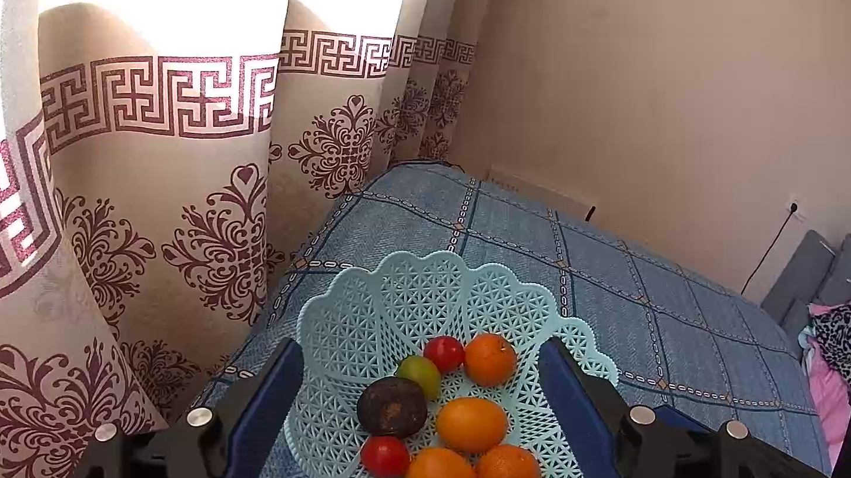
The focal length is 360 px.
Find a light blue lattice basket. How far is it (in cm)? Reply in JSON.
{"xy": [422, 275], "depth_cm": 27.4}
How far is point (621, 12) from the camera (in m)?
0.86
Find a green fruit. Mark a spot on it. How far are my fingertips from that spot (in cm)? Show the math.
Where the fingertips would meet: at (417, 343), depth ≈ 13.1 cm
Green fruit: at (419, 376), depth ≈ 22.0 cm
Forward = object depth - fingertip depth = 22.0 - 13.1 = 8.9 cm
Right of the fingertips ≈ 0.1 cm
Down from the fingertips ≈ 4.6 cm
Straight-line distance = √(forward² + right² + down²) = √(8.9² + 0.1² + 4.6²) = 10.0 cm
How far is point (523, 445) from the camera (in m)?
0.22
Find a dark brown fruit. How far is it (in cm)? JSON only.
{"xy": [392, 406], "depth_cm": 19.7}
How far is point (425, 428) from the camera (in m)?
0.21
